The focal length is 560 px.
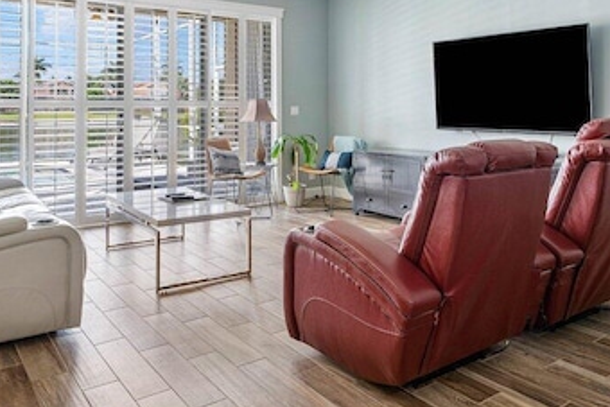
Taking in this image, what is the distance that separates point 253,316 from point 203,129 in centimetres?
348

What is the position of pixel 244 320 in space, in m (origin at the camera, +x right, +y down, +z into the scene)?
(-0.33, 0.62, 3.11)

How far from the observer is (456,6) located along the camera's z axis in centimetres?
543

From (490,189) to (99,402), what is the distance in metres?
1.71

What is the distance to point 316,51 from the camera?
7043 millimetres

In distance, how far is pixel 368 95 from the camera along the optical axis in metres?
6.66

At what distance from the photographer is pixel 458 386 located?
240 cm

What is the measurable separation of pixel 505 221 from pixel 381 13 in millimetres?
4716

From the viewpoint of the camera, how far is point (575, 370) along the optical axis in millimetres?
2554

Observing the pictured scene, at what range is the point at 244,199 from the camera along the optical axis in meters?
6.62

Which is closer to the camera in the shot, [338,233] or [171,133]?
[338,233]

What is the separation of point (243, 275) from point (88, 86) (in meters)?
2.82

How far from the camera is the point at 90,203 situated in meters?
5.56

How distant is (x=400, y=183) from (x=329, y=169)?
1.10m

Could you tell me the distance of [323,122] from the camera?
7241mm

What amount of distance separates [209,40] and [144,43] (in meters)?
0.76

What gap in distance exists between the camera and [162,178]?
234 inches

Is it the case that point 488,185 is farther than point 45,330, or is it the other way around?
point 45,330

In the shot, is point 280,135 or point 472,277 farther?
point 280,135

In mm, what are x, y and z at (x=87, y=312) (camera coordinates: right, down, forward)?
(-1221, 598, 3183)

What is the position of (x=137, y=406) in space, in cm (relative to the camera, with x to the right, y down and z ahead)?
(-65, 77, 223)

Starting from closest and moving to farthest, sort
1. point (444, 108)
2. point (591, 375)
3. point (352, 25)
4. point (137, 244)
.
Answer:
point (591, 375) → point (137, 244) → point (444, 108) → point (352, 25)

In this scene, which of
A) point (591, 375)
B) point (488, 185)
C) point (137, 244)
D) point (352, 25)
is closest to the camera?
point (488, 185)
